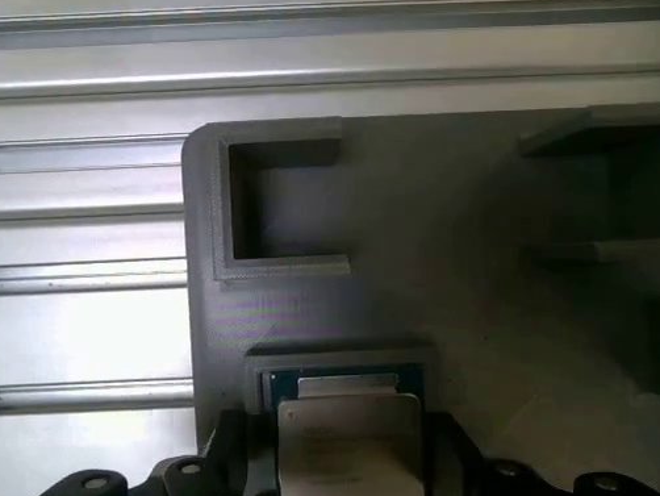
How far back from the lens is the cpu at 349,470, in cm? about 14.4 cm
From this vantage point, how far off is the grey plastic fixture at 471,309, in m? about 0.163 m
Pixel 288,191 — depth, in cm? about 16.0 cm
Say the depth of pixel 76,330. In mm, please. about 160 mm
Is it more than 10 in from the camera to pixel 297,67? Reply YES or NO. NO
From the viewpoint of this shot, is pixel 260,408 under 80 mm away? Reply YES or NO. NO
